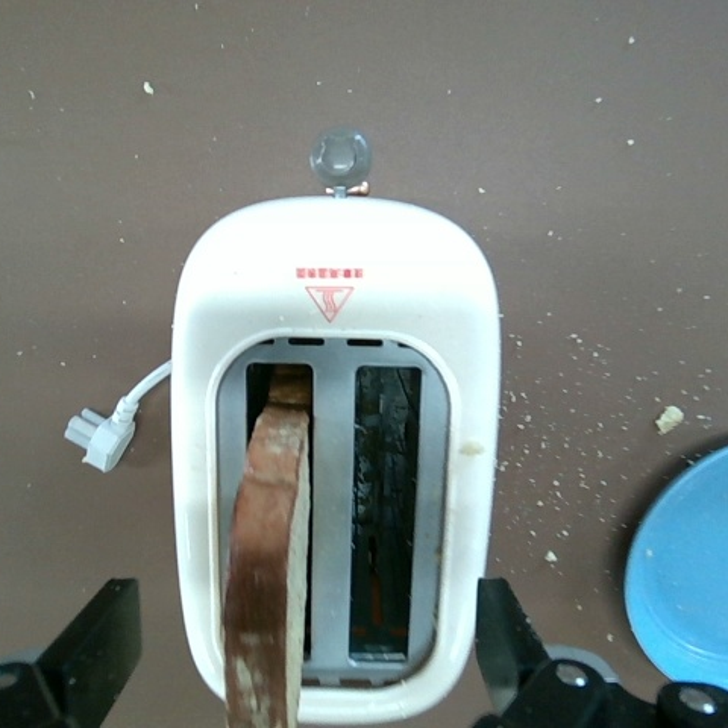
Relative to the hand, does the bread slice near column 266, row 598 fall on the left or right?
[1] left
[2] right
1
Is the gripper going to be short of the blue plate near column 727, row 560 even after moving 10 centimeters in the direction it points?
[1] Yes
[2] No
1
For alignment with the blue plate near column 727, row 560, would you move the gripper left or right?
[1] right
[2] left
1
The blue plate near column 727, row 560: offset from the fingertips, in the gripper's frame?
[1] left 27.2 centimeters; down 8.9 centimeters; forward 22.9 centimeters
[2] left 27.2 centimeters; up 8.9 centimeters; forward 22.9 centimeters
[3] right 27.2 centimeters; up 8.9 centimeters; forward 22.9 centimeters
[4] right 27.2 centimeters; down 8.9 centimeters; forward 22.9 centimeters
4
